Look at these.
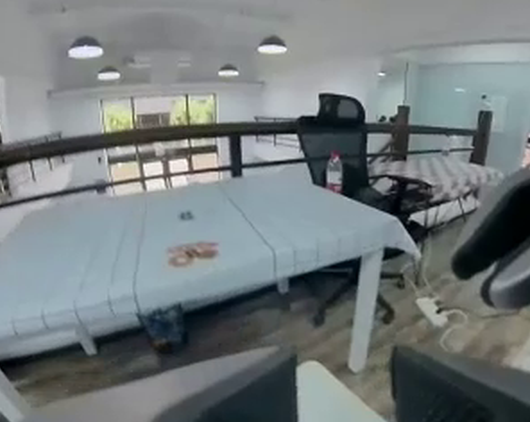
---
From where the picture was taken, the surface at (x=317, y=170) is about 137.4cm away.
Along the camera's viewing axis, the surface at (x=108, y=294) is 49.8cm out.
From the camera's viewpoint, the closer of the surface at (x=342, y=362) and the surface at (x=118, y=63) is the surface at (x=342, y=362).
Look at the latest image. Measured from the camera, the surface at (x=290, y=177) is 129.0cm away.
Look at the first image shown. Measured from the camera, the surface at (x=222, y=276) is 56.9cm away.
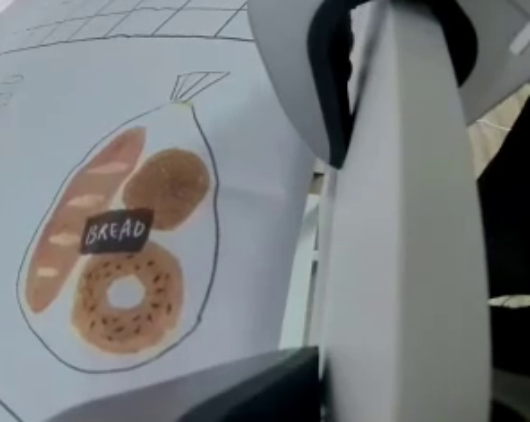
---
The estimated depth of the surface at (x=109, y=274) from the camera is 14.1cm.
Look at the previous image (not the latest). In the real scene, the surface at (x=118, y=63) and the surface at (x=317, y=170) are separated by 564.1cm, point to point.
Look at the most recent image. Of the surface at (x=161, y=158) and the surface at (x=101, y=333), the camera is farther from the surface at (x=161, y=158).
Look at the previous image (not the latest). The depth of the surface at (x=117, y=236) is 74.3cm.
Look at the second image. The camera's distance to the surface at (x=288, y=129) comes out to 16.3cm.
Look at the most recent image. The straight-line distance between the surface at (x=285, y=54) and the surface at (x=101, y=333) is 15.2cm.
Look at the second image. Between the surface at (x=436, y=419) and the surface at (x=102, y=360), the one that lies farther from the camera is the surface at (x=102, y=360).
